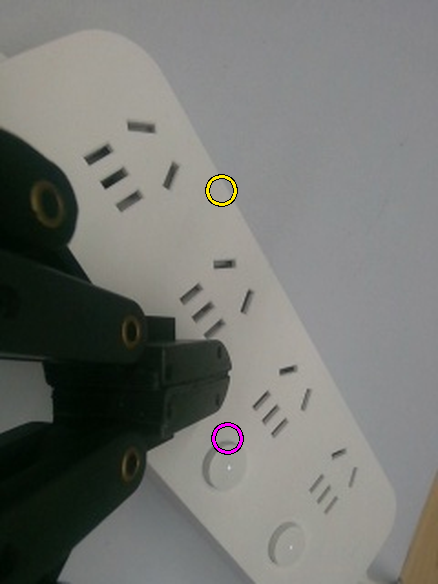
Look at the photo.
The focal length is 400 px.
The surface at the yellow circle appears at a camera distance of 4.7 inches.
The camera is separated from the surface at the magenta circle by 4.7 inches.
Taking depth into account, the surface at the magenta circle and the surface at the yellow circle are 3.0 inches apart.
